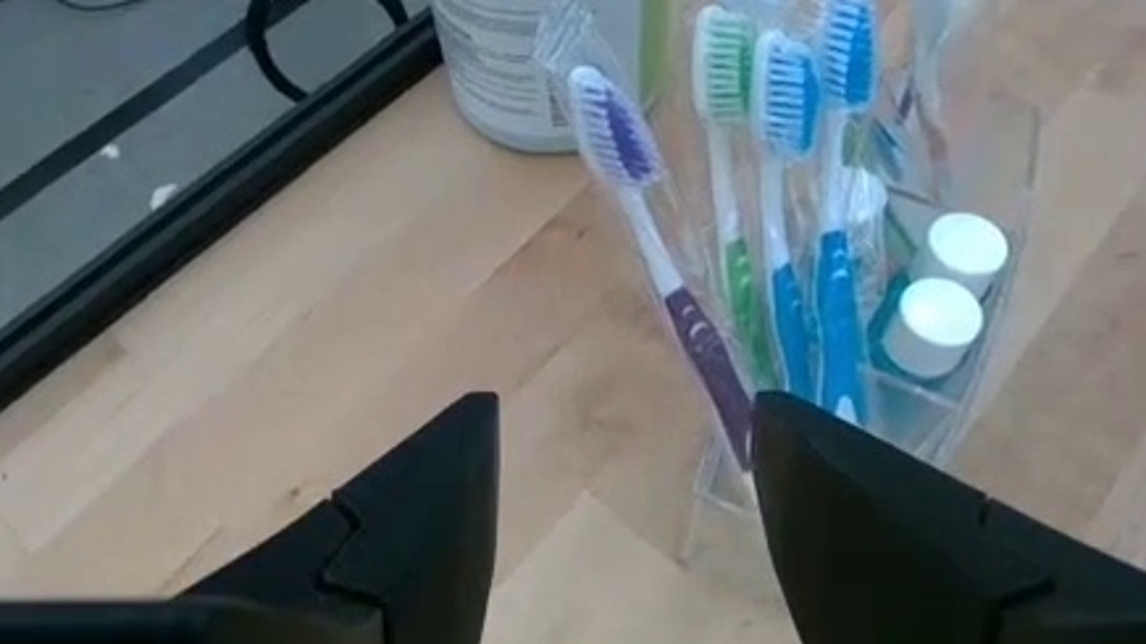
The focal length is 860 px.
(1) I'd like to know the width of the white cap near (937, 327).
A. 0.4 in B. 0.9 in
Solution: B
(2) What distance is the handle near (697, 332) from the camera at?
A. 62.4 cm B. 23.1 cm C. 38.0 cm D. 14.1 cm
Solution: B
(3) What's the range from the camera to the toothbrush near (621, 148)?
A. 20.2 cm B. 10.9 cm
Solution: A
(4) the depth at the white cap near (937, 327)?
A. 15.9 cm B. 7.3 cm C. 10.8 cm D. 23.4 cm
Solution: D
